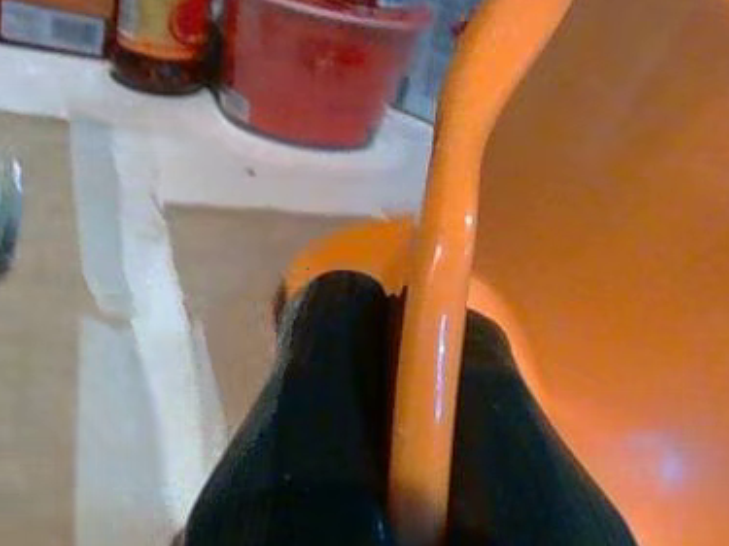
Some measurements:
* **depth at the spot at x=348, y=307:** 8.4 cm
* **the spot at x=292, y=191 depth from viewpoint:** 41.2 cm
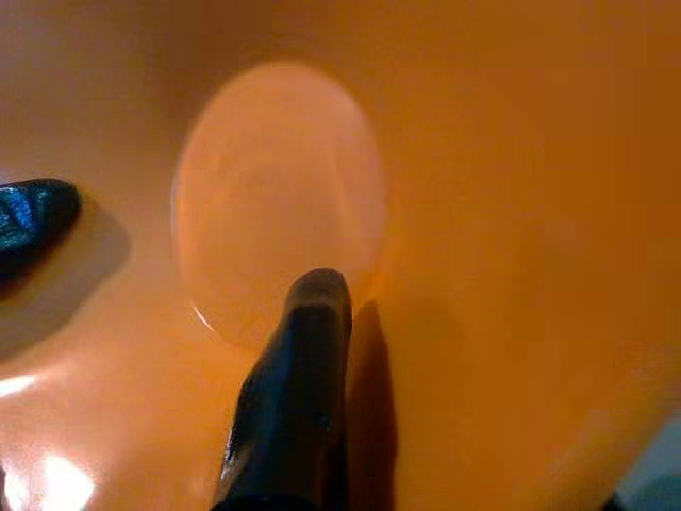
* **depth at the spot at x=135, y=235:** 15.8 cm
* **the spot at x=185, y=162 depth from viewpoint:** 15.7 cm
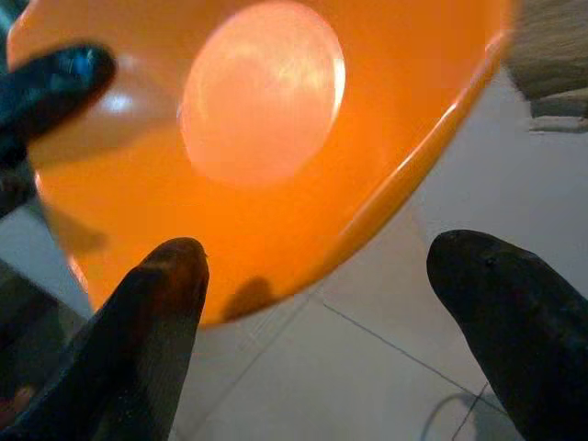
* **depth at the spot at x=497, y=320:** 7.4 cm
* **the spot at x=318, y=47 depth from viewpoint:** 15.7 cm
